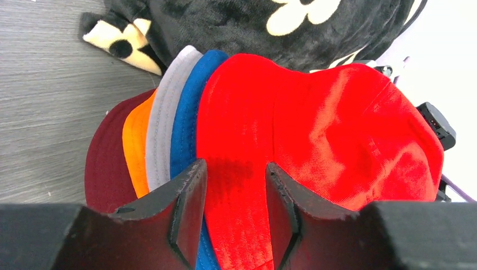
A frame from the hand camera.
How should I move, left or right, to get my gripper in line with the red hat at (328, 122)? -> Looks like right.
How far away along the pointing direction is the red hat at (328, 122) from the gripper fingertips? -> Looks like 0.037 metres.
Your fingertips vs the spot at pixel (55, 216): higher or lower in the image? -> In the image, the fingertips appear higher than the spot at pixel (55, 216).
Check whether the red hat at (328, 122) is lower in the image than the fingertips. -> No.
